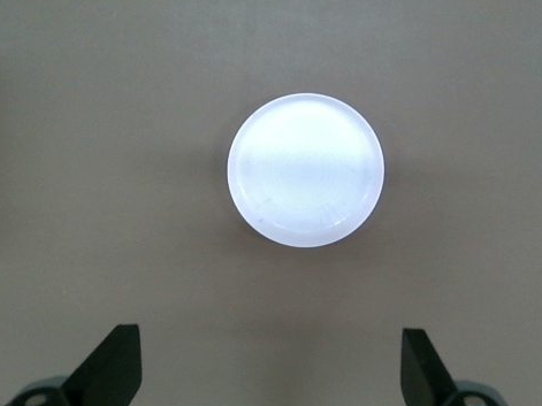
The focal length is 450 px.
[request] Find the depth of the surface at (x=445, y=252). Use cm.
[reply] Approximately 55.2 cm.
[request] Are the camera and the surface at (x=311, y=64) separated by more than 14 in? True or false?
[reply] True
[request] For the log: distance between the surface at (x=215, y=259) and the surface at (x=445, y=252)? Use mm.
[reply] Looks like 290 mm.
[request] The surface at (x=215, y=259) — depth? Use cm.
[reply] Close to 57.1 cm.
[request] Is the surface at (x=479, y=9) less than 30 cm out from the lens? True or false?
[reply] False
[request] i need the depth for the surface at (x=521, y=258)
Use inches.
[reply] About 21.6 in.
